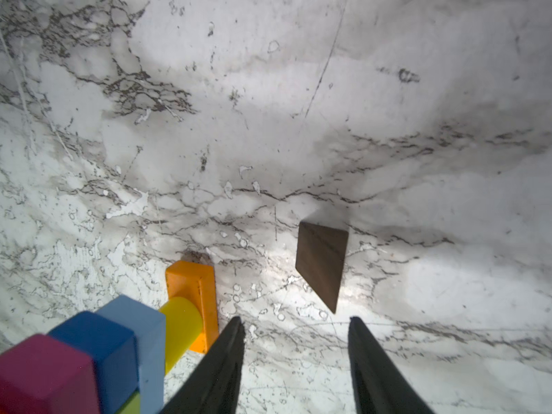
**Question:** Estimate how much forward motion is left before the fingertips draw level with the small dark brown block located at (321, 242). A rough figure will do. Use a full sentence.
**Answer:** For the fingertips to be even with the small dark brown block located at (321, 242), the arm must advance 4 cm.

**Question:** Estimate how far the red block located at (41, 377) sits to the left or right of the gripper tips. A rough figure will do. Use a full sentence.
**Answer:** The side-to-side move that centers the gripper on the red block located at (41, 377) is 9 cm to the left.

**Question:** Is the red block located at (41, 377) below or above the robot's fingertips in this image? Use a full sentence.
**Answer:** The red block located at (41, 377) appears below the robot's fingertips in the image.

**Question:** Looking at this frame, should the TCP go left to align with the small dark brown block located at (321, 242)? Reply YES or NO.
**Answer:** NO

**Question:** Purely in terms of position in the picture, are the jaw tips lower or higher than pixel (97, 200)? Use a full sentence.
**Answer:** The jaw tips are lower in the picture.

